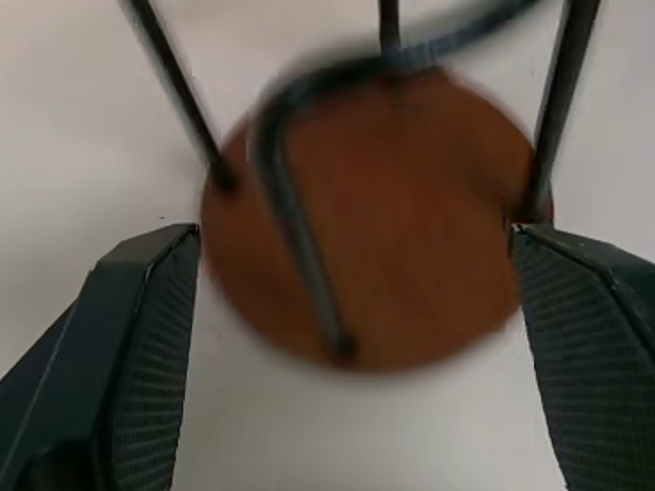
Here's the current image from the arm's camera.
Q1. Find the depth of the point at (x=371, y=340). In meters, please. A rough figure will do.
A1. 0.20 meters.

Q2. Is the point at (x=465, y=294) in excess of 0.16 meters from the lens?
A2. yes

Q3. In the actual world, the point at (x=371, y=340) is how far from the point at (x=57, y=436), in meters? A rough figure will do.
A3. Close to 0.14 meters.

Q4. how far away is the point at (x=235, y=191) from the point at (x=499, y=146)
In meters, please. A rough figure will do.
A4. Approximately 0.08 meters.

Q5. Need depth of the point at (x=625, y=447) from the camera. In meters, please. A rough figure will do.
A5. The depth is 0.07 meters.

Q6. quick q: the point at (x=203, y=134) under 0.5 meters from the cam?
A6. yes

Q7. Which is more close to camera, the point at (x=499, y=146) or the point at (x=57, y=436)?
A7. That would be the point at (x=57, y=436).

